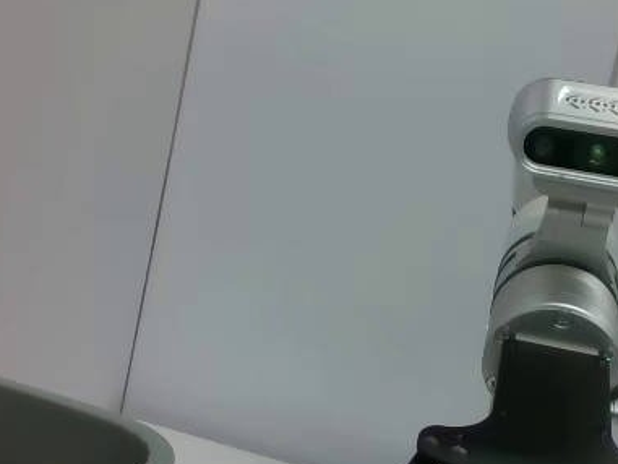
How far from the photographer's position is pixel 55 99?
72.6cm

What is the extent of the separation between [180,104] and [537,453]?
2.110 ft

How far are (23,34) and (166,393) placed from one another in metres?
0.419

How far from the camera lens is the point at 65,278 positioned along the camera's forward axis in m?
0.806

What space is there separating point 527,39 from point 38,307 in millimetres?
462

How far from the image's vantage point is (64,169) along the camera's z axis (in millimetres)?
761

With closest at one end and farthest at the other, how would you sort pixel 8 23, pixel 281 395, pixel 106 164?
pixel 8 23
pixel 106 164
pixel 281 395

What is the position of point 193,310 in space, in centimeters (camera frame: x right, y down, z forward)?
(-11.1, 7.6, 95.6)

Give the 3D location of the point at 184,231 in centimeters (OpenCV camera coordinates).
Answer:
(-11.9, -0.1, 95.1)

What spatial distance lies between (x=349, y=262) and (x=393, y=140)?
0.118 meters

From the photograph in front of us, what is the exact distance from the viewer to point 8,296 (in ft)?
2.387

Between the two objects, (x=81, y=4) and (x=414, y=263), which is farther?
(x=414, y=263)

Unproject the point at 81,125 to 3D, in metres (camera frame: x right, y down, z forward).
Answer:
(-0.173, -0.081, 0.771)

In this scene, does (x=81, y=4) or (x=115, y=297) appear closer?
(x=81, y=4)

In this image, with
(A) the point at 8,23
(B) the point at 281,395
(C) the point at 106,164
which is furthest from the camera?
(B) the point at 281,395

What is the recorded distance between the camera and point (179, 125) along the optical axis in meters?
0.939

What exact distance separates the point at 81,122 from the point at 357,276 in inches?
11.31

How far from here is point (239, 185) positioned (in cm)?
93.1

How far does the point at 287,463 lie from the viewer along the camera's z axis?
3.007ft

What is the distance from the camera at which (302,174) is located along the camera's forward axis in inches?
36.01

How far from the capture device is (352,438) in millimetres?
921

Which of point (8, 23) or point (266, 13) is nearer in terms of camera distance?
point (8, 23)

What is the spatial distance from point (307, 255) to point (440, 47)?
0.222 metres
